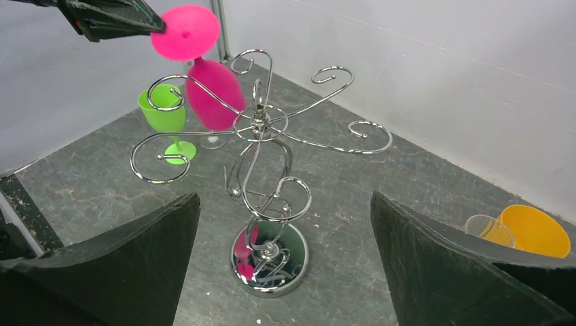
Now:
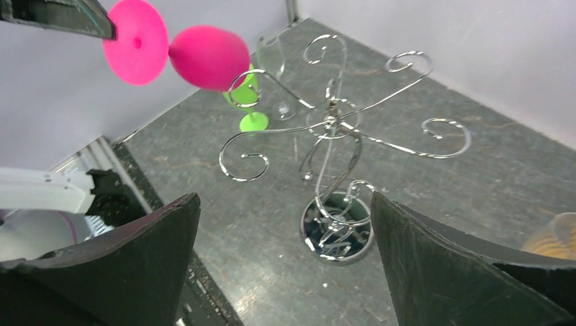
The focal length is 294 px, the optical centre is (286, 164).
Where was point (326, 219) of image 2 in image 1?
[258, 246]
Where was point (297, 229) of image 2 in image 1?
[227, 262]
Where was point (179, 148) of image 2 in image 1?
[90, 179]
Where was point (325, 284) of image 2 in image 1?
[258, 321]
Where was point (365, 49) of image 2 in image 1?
[292, 86]
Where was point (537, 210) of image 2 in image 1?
[451, 226]
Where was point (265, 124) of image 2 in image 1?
[194, 152]
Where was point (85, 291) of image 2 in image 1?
on the gripper
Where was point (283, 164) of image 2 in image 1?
[212, 193]
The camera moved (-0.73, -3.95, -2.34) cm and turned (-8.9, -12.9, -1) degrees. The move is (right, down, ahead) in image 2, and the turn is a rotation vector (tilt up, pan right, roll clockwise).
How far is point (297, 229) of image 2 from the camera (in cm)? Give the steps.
Same point in image 1: (227, 262)
Lens distortion: small
Corrected for the turn = (227, 262) rotated by (8.9, 12.9, 1) degrees = (294, 211)
Parallax in y = 211 − 229 = -18 px
Pixels from centre = 211 − 164 = 47 px
Depth = (focal length × move down − pixels from centre × move ahead) ÷ parallax = (294 × (-3.95) − 47 × (-2.34)) ÷ (-18) = (-1161.3 − (-109.98)) ÷ (-18) = -1051.32 ÷ (-18) = 58.4 cm
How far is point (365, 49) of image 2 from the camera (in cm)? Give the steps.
Same point in image 1: (292, 86)
Lens distortion: small
Corrected for the turn = (292, 86) rotated by (8.9, 12.9, 1) degrees = (364, 32)
Parallax in y = 32 − 49 = -17 px
Pixels from centre = 32 − 164 = -132 px
Depth = (focal length × move down − pixels from centre × move ahead) ÷ parallax = (294 × (-3.95) − (-132) × (-2.34)) ÷ (-17) = (-1161.3 − 308.88) ÷ (-17) = -1470.18 ÷ (-17) = 86.5 cm
